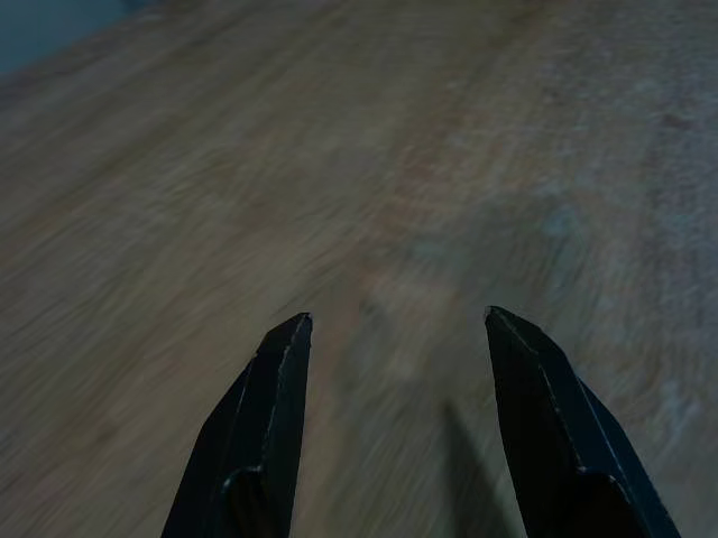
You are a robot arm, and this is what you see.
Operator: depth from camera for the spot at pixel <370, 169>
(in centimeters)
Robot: 23.7cm
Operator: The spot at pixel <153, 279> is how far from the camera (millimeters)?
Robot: 201mm
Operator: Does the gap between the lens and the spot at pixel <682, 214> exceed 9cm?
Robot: yes
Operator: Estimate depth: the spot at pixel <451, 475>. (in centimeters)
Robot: 12.8cm
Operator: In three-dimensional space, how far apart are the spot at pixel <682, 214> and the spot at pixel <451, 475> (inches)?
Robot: 5.7in
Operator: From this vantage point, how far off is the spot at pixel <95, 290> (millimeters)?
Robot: 200mm
